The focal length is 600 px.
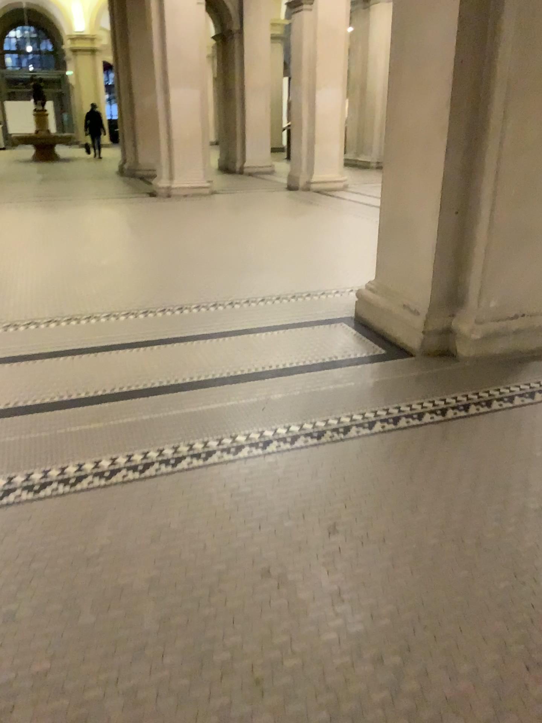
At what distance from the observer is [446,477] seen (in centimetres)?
227

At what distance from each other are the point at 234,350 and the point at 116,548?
1.79 meters

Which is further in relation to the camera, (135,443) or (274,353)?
(274,353)

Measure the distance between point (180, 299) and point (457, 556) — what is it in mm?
3109

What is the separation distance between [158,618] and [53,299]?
335 cm

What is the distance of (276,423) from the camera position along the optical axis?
268cm

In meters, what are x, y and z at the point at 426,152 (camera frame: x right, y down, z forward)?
(0.85, -1.10, 3.28)

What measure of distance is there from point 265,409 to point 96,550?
1.13 m

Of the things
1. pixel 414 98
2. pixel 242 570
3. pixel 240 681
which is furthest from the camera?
pixel 414 98

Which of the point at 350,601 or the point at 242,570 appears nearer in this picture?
the point at 350,601

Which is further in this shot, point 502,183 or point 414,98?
point 414,98

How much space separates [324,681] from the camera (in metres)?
1.43

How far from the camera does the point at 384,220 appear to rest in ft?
12.0

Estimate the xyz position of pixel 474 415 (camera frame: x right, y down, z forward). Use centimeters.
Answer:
(94, 28, 277)

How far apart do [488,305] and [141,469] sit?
209cm

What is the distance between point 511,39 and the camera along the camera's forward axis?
287 cm

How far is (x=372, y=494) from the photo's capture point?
2166mm

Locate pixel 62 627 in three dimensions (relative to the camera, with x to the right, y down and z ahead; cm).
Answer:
(-55, 72, 159)

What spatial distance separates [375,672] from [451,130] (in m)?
2.62

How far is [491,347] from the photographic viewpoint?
10.9ft

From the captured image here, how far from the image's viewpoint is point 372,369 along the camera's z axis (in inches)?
129

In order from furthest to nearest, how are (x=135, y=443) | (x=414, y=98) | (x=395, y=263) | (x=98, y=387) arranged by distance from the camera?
(x=395, y=263) > (x=414, y=98) > (x=98, y=387) > (x=135, y=443)

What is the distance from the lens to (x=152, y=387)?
120 inches
